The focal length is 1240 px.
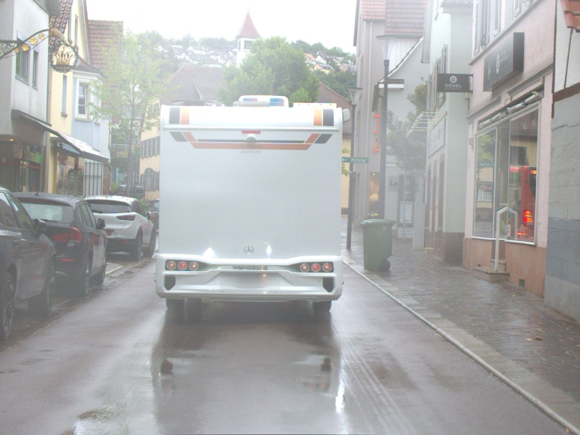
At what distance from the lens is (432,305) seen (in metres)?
17.5

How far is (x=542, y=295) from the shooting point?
18.9m

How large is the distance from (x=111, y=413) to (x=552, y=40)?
12882mm

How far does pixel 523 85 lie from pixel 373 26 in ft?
167

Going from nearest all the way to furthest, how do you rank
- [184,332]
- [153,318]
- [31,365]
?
[31,365]
[184,332]
[153,318]

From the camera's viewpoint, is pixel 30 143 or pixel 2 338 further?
pixel 30 143

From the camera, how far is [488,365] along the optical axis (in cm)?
1137

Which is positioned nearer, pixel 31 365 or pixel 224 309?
pixel 31 365

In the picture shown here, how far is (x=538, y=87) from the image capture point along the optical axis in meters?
20.5

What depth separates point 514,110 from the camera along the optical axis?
23.8 metres

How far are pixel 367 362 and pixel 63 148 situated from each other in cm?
3411

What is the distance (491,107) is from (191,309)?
1323cm

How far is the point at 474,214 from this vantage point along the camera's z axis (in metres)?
31.3

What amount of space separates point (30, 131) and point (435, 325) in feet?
83.7

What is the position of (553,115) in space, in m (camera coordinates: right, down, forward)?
(4.04, -1.55, 19.11)

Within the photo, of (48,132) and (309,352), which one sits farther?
(48,132)

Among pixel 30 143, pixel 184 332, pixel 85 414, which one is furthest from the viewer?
pixel 30 143

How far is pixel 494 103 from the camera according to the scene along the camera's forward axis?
84.0 ft

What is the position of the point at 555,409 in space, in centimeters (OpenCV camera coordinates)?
(189, 135, 888)

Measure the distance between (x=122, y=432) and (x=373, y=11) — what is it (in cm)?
6660

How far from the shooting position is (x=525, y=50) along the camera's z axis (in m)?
21.0

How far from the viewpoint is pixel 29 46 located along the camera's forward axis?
110 ft

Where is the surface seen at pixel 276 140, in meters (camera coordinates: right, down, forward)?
(-0.16, -0.90, 14.62)
